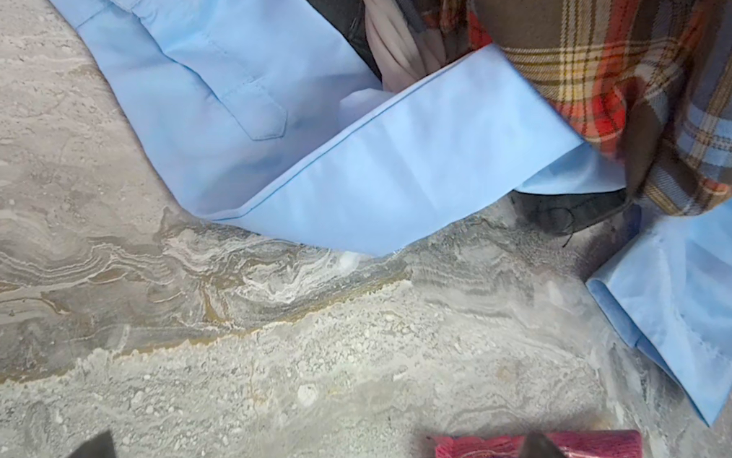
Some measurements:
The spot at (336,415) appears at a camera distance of 10 inches.
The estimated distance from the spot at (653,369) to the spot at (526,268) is 4 inches.
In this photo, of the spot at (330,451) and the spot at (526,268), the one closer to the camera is the spot at (330,451).
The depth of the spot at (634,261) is 13 inches.
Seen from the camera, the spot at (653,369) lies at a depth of 14 inches.
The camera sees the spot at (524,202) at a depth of 14 inches.
